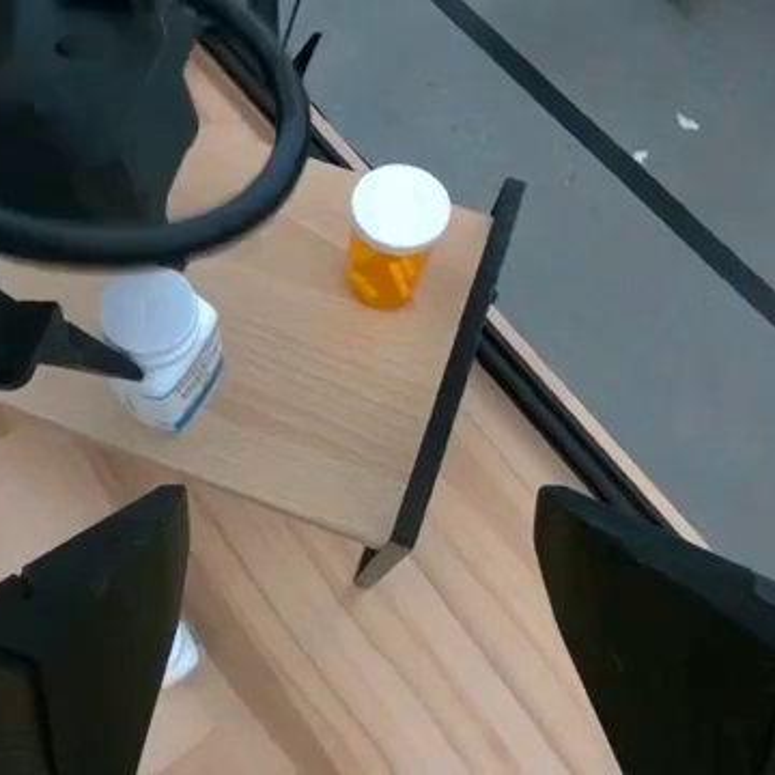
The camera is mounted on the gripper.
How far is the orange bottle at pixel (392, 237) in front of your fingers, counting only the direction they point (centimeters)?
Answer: Something like 21.7 cm.
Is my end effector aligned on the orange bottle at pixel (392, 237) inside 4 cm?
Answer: yes
